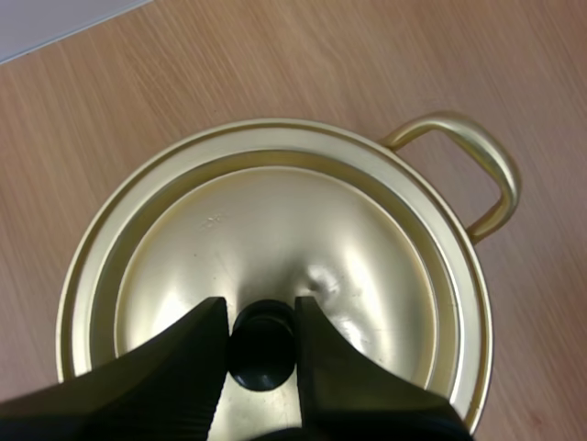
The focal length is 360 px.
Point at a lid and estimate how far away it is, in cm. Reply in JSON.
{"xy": [261, 209], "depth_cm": 14.4}
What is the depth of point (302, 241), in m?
0.143
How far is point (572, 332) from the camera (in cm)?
20.5
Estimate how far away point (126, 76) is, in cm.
21.7
